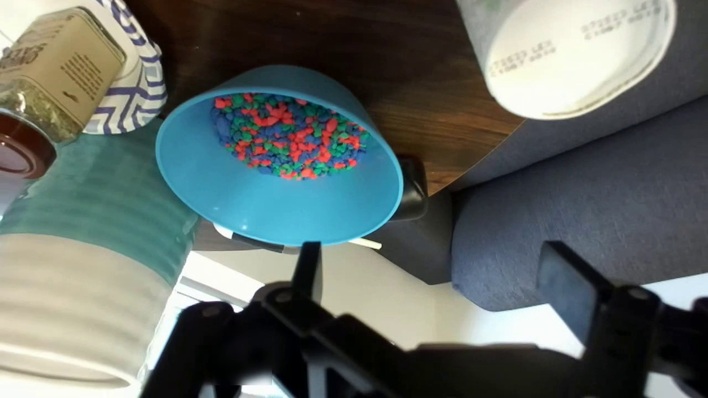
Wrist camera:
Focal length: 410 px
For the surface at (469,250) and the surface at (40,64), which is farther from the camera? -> The more distant is the surface at (469,250).
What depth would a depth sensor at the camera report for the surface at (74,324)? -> The depth is 24.1 centimeters.
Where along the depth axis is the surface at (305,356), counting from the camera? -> Its depth is about 9.7 centimeters.
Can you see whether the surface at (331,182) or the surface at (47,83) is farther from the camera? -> The surface at (331,182) lies farther out.
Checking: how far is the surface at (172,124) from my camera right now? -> Its depth is about 26.1 centimeters.
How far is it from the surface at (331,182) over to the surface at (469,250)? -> About 98.5 centimeters apart.
